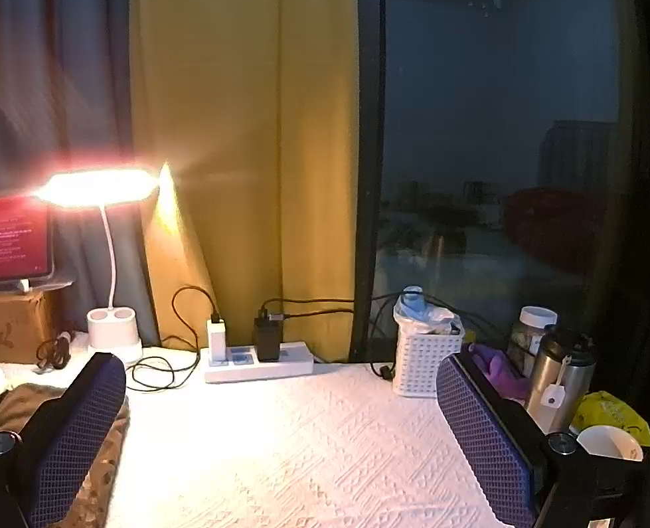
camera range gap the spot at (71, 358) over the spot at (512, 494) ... 0.546m
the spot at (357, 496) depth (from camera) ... 0.425m
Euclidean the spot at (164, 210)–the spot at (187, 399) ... 0.293m
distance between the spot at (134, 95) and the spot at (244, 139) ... 0.178m
